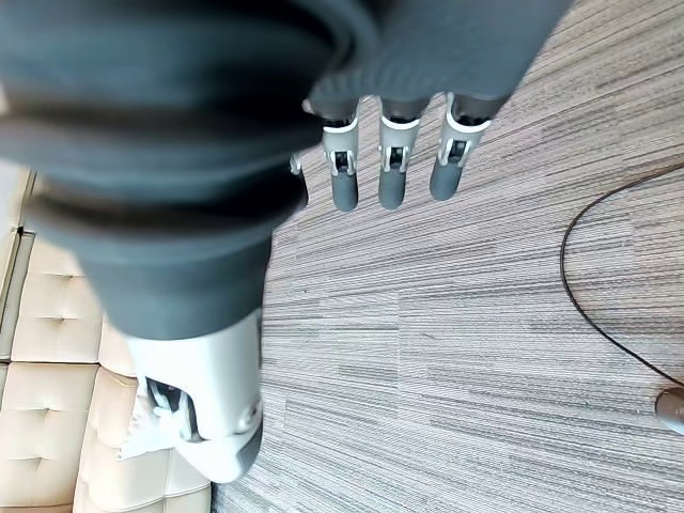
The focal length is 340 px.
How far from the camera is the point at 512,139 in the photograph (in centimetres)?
67.4

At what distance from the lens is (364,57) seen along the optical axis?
66mm

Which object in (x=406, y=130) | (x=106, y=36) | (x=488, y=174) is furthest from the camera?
(x=488, y=174)

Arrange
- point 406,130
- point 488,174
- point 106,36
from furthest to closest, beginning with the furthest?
point 488,174 → point 406,130 → point 106,36

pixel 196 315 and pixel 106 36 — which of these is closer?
pixel 106 36

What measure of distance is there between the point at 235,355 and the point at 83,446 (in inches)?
60.91

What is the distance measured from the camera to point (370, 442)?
2.734 feet

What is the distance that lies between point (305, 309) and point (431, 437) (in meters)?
0.513

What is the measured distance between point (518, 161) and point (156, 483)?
1456 millimetres

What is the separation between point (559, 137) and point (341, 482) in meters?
0.918

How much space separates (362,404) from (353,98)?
0.867m

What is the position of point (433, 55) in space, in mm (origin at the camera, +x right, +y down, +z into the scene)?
(21, -44, 68)

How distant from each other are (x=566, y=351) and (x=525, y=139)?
15.80 inches

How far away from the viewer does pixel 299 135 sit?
0.198 feet

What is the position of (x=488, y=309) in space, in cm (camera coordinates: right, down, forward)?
(32.4, 7.1, 67.2)

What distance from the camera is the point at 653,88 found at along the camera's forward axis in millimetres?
523

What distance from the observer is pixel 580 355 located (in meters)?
0.559

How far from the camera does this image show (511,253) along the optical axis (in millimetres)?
655

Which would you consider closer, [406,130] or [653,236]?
[406,130]

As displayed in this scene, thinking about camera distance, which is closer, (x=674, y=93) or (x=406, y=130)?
(x=406, y=130)

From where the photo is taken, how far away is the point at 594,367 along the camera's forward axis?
54.4 centimetres

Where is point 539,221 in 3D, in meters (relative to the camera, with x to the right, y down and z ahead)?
(0.393, -0.097, 0.625)

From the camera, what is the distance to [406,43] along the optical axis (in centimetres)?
6.4
